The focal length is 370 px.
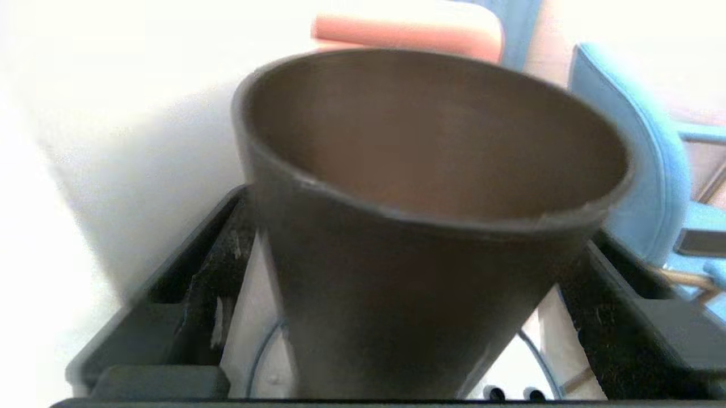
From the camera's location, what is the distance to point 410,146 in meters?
0.13

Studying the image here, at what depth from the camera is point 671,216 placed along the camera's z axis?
0.54 meters

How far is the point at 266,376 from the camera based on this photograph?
163 mm

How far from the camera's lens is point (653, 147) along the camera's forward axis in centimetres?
54.5

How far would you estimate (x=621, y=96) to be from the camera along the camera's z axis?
623 mm

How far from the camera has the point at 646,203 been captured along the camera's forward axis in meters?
0.57
